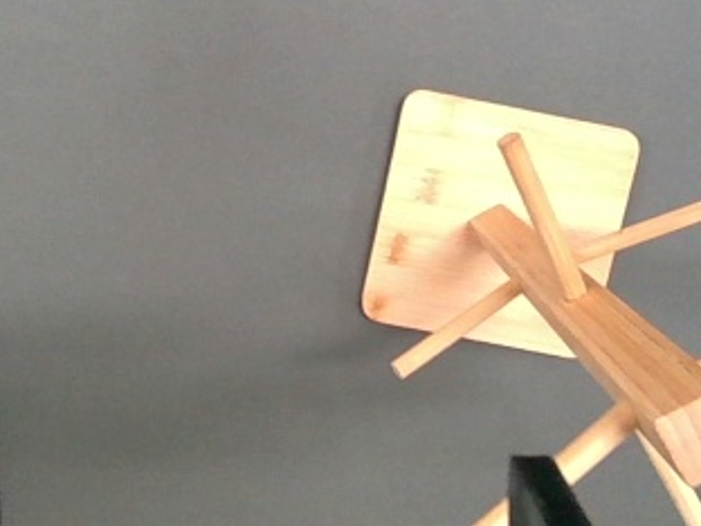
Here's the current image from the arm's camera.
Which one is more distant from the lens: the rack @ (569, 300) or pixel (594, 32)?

pixel (594, 32)

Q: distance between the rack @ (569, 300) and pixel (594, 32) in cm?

27.0cm

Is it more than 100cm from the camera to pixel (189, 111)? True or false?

false

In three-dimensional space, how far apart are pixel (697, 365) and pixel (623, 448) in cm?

38.2cm

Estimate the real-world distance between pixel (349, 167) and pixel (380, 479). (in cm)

22.8cm

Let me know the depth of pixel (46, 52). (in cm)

56.6cm

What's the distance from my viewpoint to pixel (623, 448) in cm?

64.9cm

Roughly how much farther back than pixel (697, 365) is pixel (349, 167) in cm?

30.5cm

